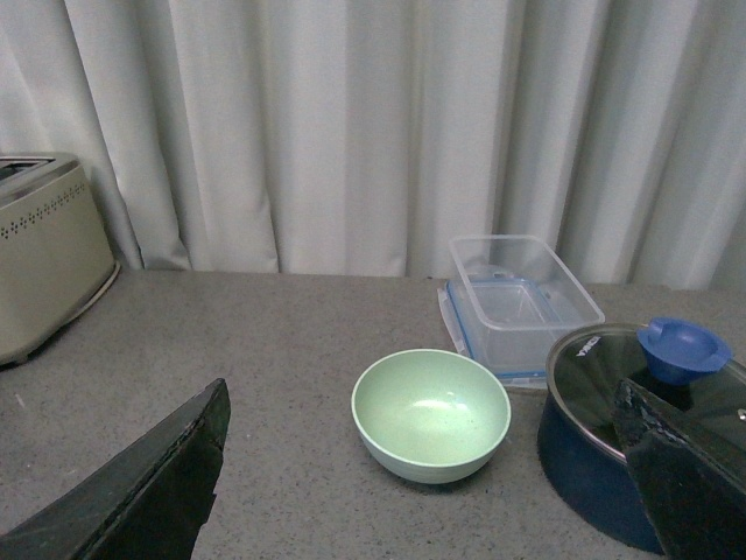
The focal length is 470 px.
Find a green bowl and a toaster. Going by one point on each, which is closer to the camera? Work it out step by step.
Green bowl: at (431, 408), depth ≈ 44.6 cm
Toaster: at (58, 265), depth ≈ 56.0 cm
Depths: 44.6 < 56.0
Answer: green bowl
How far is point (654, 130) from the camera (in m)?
0.564
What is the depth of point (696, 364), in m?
0.307
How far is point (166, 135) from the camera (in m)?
0.612
